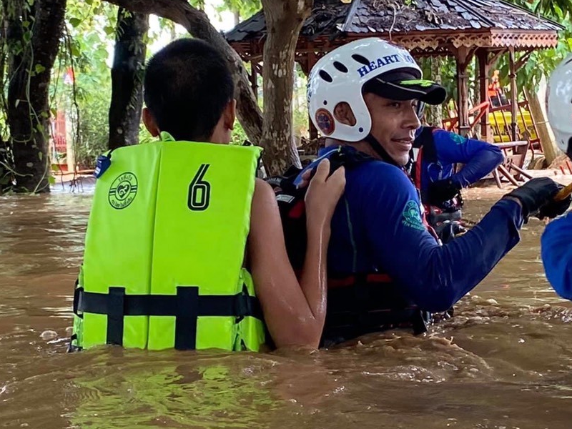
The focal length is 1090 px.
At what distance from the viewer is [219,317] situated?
393 centimetres

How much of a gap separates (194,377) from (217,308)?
0.35 metres

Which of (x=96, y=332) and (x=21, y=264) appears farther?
(x=21, y=264)

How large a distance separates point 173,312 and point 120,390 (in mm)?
447

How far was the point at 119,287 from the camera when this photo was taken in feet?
13.1

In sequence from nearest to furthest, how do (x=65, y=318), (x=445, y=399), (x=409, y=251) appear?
1. (x=445, y=399)
2. (x=409, y=251)
3. (x=65, y=318)

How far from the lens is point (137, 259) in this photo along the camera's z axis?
3.92 metres

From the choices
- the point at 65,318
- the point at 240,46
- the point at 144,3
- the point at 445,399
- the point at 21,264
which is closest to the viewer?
the point at 445,399

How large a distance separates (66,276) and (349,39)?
8656 millimetres

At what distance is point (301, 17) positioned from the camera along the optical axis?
8929 mm

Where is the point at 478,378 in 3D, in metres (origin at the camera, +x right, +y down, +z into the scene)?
(0.70, 0.59, 3.88)

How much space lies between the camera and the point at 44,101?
1684 centimetres

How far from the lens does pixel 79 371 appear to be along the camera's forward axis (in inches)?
152

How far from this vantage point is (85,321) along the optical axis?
13.4 ft

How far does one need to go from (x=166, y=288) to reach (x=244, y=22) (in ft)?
42.7

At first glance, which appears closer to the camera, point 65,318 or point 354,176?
point 354,176

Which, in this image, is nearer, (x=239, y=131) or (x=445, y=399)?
(x=445, y=399)

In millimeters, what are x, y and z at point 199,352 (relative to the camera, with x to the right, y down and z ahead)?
(-308, 493, 3904)

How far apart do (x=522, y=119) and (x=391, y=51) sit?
20.0m

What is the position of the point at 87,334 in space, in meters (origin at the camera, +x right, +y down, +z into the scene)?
(-0.73, 0.45, 4.05)

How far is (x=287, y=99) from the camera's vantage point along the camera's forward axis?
30.2 feet

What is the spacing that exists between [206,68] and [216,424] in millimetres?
1463

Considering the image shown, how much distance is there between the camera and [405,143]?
15.0ft
